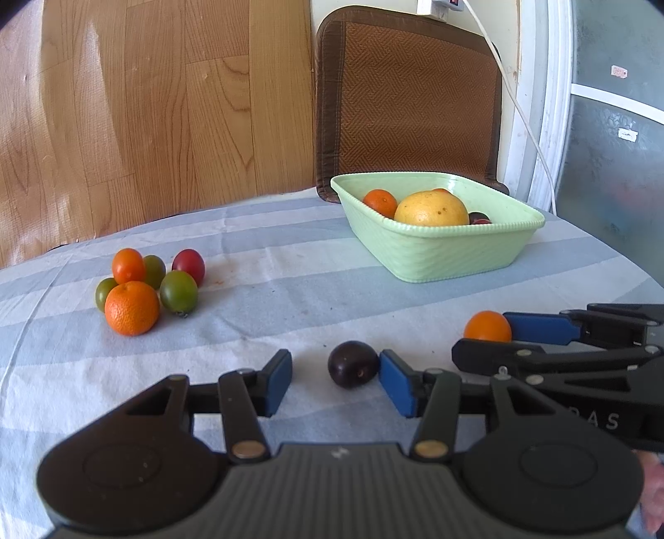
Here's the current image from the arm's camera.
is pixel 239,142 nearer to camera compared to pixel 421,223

No.

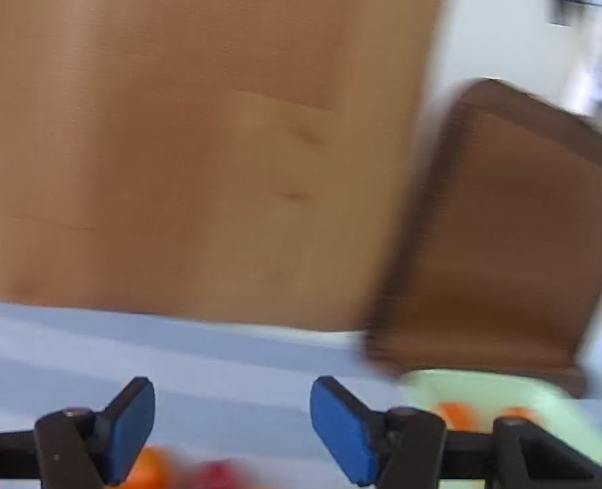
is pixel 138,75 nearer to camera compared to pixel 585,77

Yes.

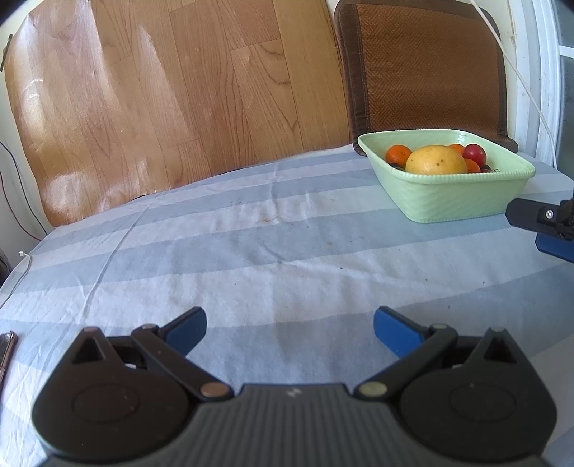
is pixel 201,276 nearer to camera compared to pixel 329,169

Yes.

